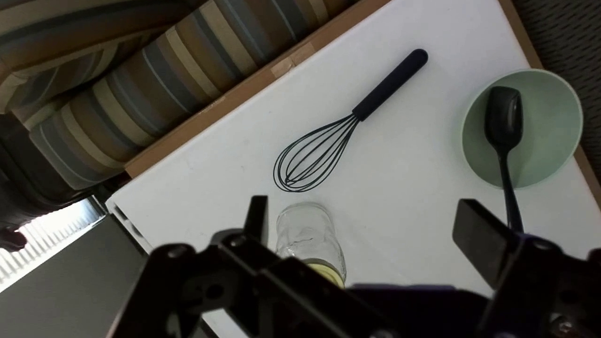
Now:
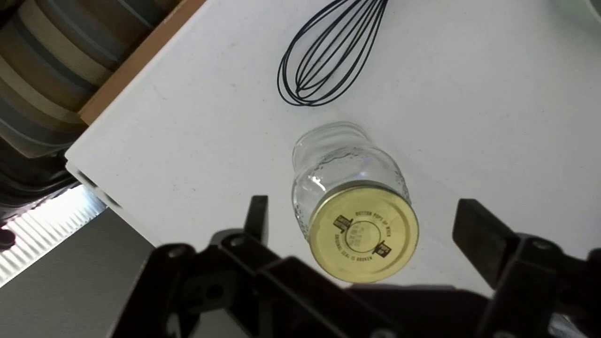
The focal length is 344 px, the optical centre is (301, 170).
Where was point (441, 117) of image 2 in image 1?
[382, 209]
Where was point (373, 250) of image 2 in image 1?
hidden
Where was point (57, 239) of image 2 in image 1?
[56, 244]
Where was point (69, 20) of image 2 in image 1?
[132, 102]
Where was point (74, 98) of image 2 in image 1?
[120, 153]
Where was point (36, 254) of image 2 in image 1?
[38, 256]
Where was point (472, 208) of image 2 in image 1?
on the gripper
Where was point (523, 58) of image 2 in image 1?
[439, 180]
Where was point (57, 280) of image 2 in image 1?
[54, 283]
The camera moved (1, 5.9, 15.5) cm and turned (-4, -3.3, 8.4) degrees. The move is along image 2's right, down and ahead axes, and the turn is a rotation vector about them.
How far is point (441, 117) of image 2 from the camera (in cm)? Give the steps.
Same point in image 1: (382, 209)
Lens distortion: small
With the camera's turn undone = (382, 209) rotated by (4, 3.3, -8.4) degrees = (406, 172)
Disparity in y = 172 − 117 = 55 px
Pixels from centre = 172 − 170 = 2 px
Depth = (focal length × move down − pixels from centre × move ahead) / disparity = (344 × 5.9 − 2 × 15.5) / 55 = (2029.6 − 31) / 55 = 1998.6 / 55 = 36.3 cm
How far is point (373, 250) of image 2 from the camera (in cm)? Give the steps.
Same point in image 1: hidden, so can't triangulate
Depth by eye ≈ 20.7 cm
